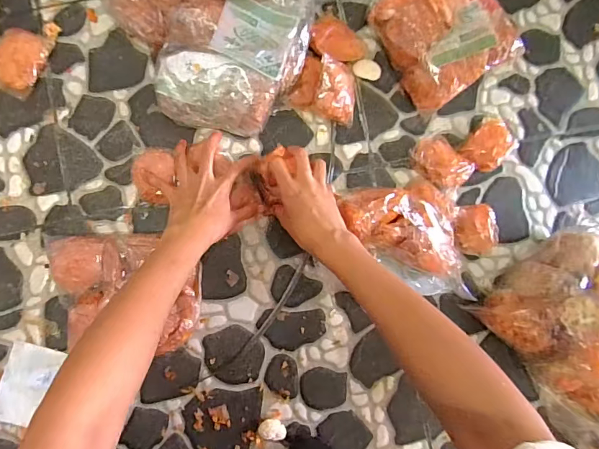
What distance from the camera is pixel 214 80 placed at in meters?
0.481

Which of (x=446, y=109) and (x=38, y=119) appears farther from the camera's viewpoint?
(x=446, y=109)

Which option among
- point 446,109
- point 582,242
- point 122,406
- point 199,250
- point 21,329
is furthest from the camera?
point 446,109

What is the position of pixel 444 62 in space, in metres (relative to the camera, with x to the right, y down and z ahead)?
(0.178, -0.203, 0.554)

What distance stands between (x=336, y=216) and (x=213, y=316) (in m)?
0.200

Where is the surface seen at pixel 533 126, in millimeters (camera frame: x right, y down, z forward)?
(313, -134, 619)

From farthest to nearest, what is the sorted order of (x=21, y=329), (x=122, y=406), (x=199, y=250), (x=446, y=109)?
(x=446, y=109)
(x=21, y=329)
(x=199, y=250)
(x=122, y=406)

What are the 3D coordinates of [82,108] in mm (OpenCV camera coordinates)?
(-279, -149, 494)

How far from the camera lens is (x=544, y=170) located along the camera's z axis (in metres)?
0.618

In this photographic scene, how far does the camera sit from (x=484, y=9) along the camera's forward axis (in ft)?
1.834

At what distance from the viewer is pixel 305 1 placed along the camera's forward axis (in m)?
0.523

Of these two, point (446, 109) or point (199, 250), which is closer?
point (199, 250)

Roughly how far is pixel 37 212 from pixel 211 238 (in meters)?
0.239

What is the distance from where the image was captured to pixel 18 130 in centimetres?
47.0

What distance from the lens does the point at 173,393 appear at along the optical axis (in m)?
0.488

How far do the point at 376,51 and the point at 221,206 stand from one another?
0.314 metres

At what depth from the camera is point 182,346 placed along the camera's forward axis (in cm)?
49.6

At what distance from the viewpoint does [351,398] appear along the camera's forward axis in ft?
1.761

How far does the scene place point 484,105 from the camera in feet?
1.993

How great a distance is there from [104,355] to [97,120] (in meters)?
0.344

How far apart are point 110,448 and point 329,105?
441mm

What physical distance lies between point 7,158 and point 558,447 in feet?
1.935

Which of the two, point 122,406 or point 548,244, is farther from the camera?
point 548,244
